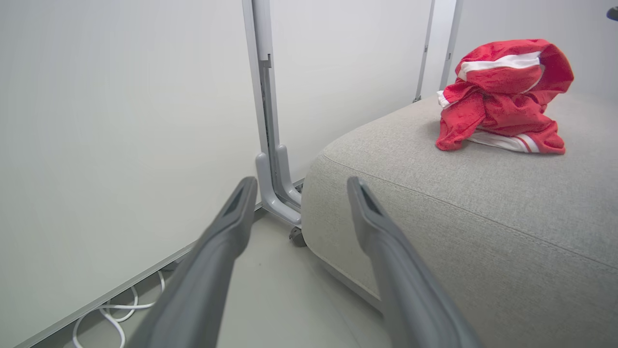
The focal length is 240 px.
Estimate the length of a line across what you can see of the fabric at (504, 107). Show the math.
Physical size ≈ 16.0 cm
Edge pixels: (503, 147), (506, 41)
Size in the image = sqrt((506 - 503)^2 + (147 - 41)^2) = 106 px
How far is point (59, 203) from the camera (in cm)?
38.8
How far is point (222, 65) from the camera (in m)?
0.535
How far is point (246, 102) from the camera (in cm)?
61.2
